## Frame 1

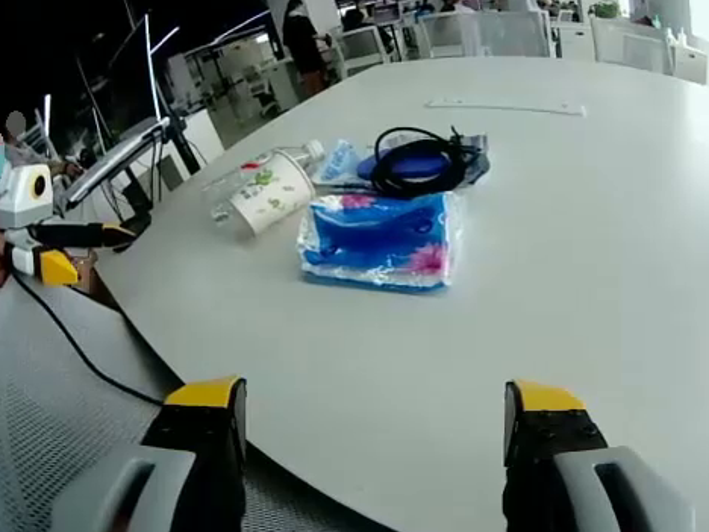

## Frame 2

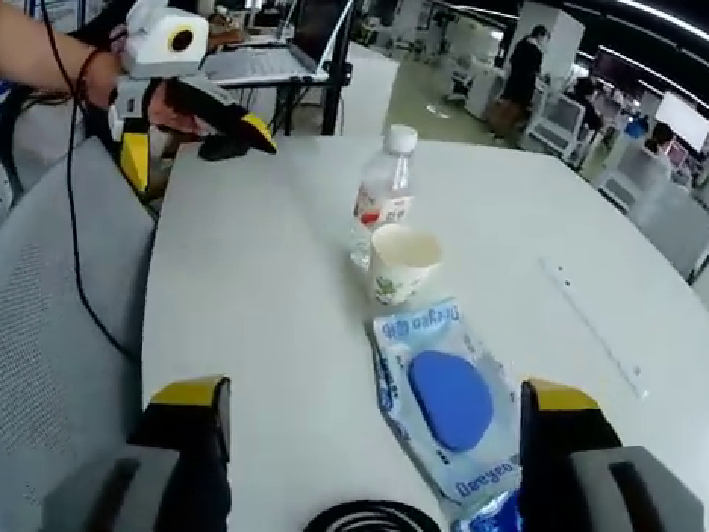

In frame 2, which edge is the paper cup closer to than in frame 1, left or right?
right
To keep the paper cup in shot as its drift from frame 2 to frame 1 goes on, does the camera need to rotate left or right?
left
